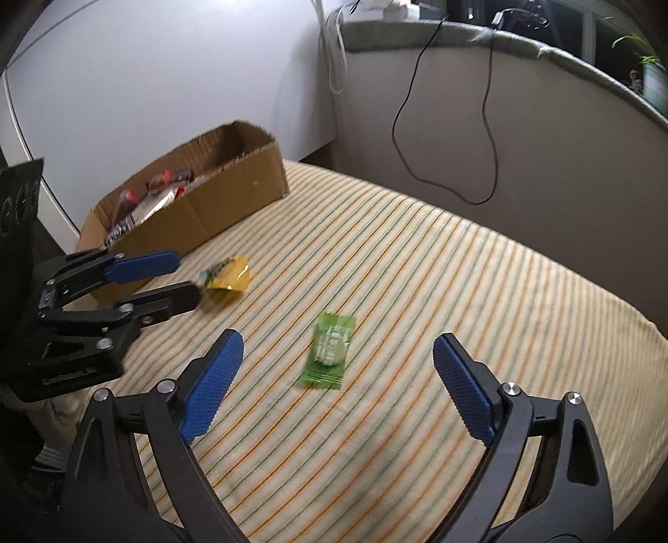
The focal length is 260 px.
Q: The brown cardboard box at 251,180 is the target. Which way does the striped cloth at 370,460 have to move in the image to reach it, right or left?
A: left
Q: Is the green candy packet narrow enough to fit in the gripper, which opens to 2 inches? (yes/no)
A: yes
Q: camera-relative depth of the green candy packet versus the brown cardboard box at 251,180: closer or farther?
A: closer
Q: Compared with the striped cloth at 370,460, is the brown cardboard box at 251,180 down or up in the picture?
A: up
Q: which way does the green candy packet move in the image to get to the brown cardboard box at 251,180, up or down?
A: up
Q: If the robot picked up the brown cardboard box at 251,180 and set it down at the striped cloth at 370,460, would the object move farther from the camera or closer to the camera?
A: closer
